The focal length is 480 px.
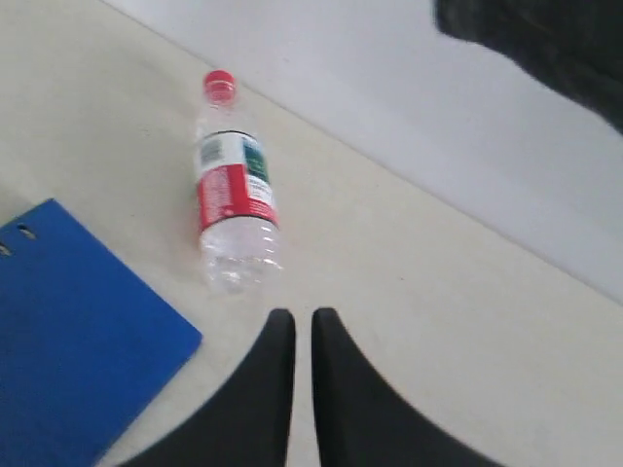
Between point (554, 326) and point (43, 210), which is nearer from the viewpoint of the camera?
point (43, 210)

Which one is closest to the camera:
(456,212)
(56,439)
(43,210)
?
(56,439)

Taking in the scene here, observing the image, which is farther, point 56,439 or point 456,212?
point 456,212

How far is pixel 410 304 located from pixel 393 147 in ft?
0.592

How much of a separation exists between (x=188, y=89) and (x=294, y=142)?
0.133m

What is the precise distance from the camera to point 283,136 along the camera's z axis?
0.560 metres

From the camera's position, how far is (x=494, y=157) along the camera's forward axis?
1.694ft

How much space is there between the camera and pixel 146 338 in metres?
0.339

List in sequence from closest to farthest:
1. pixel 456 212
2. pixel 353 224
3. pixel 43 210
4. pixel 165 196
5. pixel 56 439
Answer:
pixel 56 439 < pixel 43 210 < pixel 165 196 < pixel 353 224 < pixel 456 212

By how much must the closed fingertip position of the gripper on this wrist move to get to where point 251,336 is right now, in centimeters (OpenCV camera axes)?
(-4.6, 6.6, 26.6)

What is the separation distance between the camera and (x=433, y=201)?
59.9cm

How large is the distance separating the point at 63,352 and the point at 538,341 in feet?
1.493

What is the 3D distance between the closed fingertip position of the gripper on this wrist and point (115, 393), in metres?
0.241

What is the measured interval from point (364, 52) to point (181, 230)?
0.249 metres

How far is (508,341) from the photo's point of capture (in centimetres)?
49.8

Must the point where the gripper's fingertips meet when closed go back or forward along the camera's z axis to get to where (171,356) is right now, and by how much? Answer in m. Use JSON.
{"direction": "forward", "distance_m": 0.219}

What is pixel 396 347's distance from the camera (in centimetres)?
43.7

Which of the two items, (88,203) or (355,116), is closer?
(88,203)

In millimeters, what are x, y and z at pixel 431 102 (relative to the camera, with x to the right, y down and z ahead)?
(125, -115, 496)

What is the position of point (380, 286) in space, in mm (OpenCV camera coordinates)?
(70, 72, 475)

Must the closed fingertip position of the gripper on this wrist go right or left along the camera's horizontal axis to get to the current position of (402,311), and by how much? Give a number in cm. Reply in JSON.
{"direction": "right", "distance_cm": 9.0}

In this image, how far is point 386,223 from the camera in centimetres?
53.9

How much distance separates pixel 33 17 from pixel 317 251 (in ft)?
1.276

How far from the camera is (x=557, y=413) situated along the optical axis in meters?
0.461

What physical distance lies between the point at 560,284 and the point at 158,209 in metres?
0.483

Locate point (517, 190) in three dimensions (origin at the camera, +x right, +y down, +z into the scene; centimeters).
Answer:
(23.0, -2.7, 53.6)

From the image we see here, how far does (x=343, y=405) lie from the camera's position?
0.075 m
